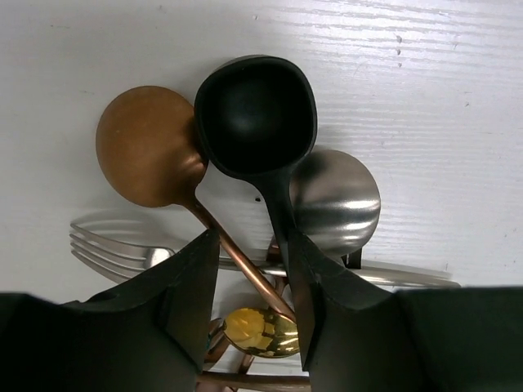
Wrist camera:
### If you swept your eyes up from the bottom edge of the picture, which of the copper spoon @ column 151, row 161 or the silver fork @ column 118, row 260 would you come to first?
The silver fork.

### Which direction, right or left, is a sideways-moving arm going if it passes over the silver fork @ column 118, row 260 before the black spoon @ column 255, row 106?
Right.

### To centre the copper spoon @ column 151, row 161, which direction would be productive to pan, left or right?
Left.

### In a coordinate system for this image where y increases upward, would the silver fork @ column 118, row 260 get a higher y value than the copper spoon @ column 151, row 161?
No.

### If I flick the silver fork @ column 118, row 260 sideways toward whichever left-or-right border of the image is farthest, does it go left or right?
Right.

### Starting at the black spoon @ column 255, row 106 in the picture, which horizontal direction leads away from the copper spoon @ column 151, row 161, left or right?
Right.

